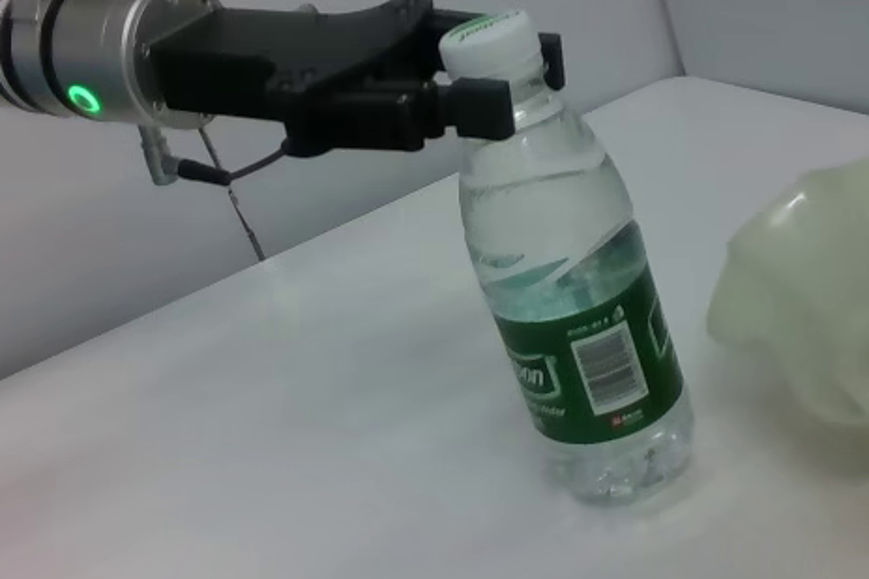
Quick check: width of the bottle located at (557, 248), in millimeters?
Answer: 58 millimeters
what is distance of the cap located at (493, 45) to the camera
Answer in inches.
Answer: 14.1 inches
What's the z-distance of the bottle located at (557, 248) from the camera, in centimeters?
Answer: 37.4 centimeters
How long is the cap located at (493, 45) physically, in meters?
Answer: 0.031 meters
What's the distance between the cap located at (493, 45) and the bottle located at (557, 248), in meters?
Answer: 0.069 meters
